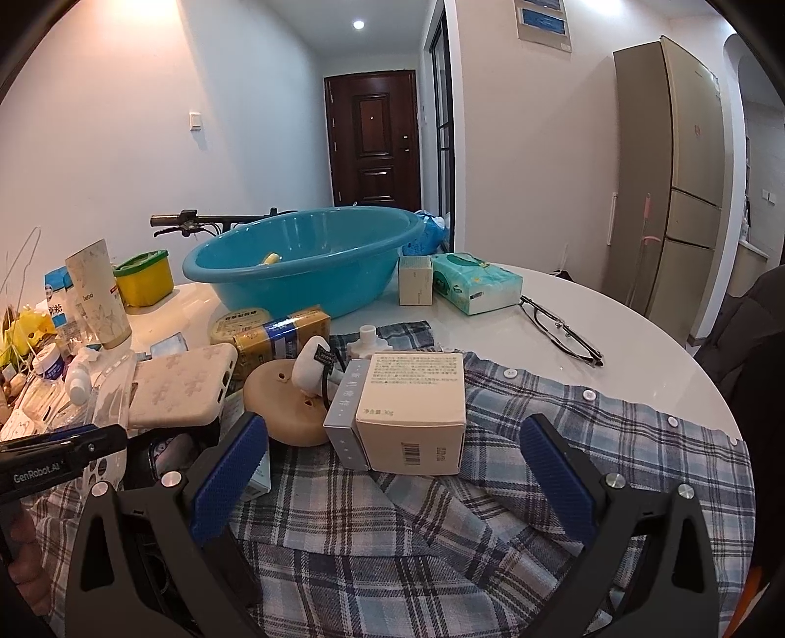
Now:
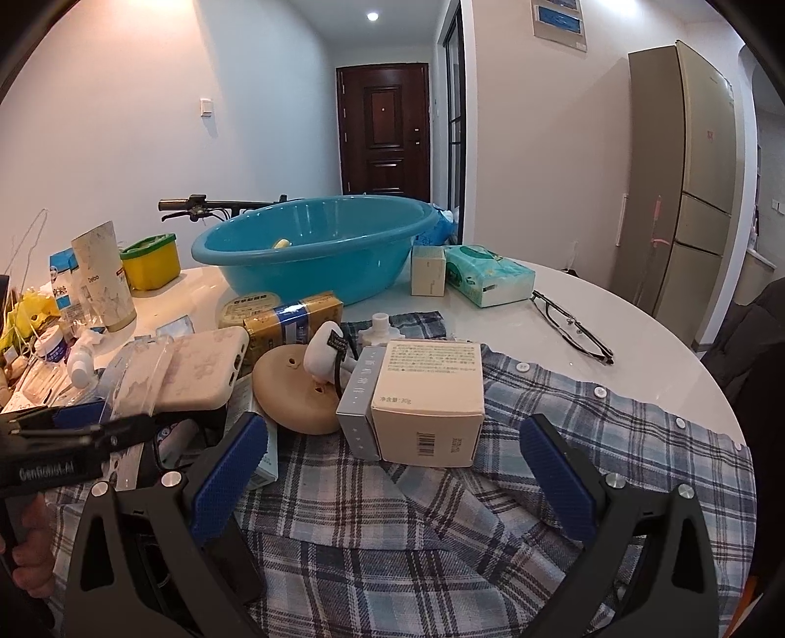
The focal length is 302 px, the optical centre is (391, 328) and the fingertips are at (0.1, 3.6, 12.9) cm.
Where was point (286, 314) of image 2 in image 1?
[274, 329]
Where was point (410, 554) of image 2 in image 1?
[399, 560]
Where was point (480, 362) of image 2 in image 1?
[462, 372]
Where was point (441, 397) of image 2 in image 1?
[422, 409]
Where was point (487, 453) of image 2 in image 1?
[474, 460]
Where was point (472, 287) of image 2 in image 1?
[459, 296]
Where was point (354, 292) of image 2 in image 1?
[342, 304]
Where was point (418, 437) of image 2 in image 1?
[404, 447]
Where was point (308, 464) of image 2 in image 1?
[299, 475]
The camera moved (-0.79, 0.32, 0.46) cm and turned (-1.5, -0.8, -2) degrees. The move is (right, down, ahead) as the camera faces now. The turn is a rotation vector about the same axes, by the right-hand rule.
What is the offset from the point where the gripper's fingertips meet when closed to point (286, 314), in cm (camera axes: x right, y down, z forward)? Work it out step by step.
Match in image 1: (274, 329)
Lens distortion: small
With the camera's turn undone = (274, 329) rotated by (1.5, 0.8, 2) degrees = (279, 317)
Disparity in x = 279 − 286 = -7 px, too small to triangulate
Estimated depth ≈ 22.9 cm
Right of the camera ≈ -8.3 cm
Down from the camera ≈ -1.1 cm
Offset = (right, down, depth) − fingertips = (-8.3, -1.1, 22.9) − (0.1, 3.6, 12.9) = (-8.4, -4.7, 10.0) cm
Between the fingers? no
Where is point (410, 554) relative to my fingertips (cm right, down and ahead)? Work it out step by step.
Match in image 1: (399, 560)
Lens distortion: too large to triangulate
Estimated depth ≈ 12.2 cm
Right of the camera ≈ 1.0 cm
Down from the camera ≈ 11.6 cm
Offset = (right, down, depth) − fingertips = (1.0, 11.6, 12.2) − (0.1, 3.6, 12.9) = (0.9, 8.0, -0.7) cm
Between the fingers? no
